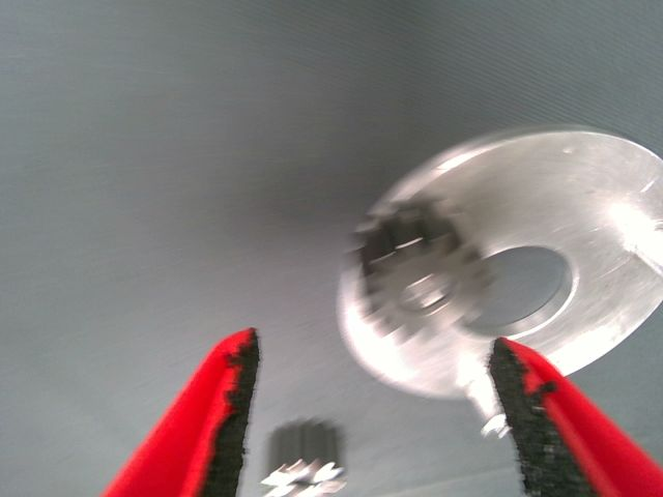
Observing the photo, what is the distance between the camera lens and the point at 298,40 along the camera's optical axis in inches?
4.28

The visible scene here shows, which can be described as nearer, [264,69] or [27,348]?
[264,69]

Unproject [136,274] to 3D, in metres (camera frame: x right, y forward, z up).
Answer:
(-0.076, 0.150, -0.008)

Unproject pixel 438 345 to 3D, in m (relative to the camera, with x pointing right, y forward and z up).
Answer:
(0.044, 0.176, -0.041)

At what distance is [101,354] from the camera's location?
6.82 inches

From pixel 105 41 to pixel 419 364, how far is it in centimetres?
16.5

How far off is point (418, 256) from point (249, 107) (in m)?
0.066

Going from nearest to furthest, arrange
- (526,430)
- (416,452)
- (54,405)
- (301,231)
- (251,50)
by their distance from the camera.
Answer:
(526,430)
(251,50)
(301,231)
(54,405)
(416,452)

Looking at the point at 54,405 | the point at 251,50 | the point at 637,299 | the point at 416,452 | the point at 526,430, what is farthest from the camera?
the point at 416,452

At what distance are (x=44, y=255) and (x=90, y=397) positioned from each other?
0.274ft

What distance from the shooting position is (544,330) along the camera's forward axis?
0.573 ft

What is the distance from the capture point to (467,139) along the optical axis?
0.128 m

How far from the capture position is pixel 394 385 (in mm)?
200

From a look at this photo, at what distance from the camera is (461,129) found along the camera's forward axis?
4.98 inches

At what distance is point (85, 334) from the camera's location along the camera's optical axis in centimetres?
16.6

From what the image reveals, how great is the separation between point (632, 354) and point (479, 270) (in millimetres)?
135

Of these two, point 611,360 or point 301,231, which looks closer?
point 301,231

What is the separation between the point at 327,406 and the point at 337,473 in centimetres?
3.4

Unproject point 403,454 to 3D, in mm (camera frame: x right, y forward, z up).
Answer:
(39, 241, -121)

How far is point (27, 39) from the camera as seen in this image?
0.104 meters

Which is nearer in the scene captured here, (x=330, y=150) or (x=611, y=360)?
(x=330, y=150)

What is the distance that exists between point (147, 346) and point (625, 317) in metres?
0.207

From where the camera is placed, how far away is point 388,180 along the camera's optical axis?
13.5cm
